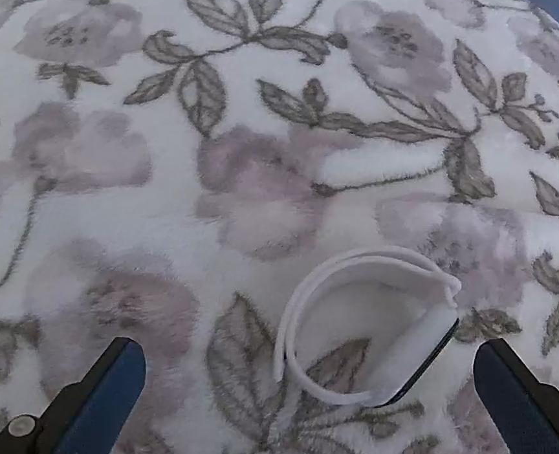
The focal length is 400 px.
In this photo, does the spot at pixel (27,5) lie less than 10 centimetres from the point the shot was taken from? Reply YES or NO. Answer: NO
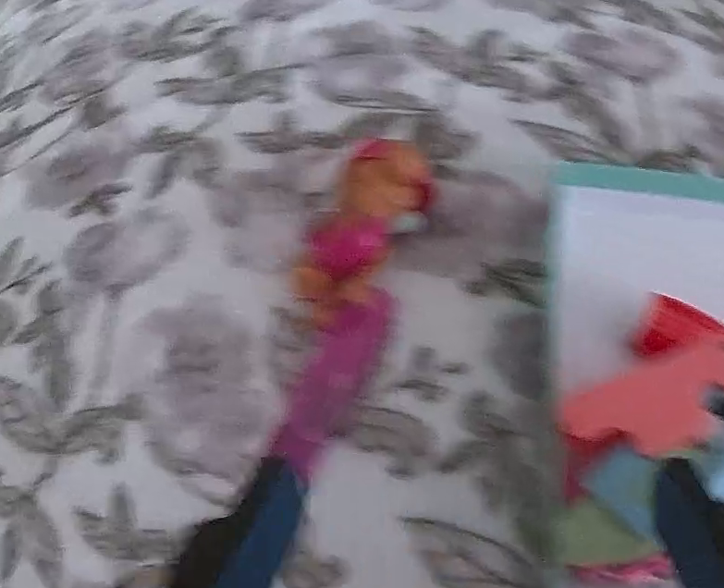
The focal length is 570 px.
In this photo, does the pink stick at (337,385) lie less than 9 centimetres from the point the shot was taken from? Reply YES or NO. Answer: NO
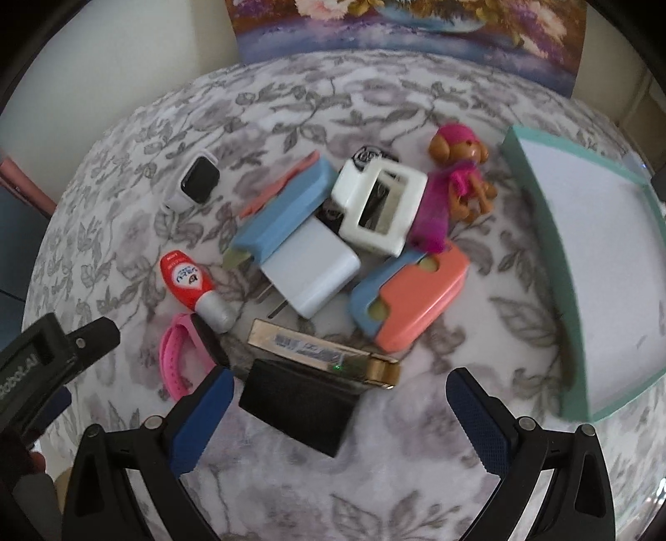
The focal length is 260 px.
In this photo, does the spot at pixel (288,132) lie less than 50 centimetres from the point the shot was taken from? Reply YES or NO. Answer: YES
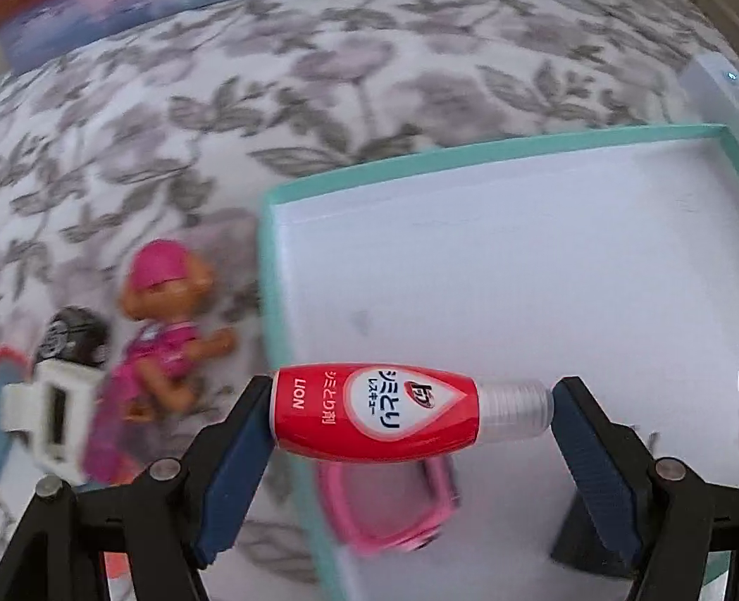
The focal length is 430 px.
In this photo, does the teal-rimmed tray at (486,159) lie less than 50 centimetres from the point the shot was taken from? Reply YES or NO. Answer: YES
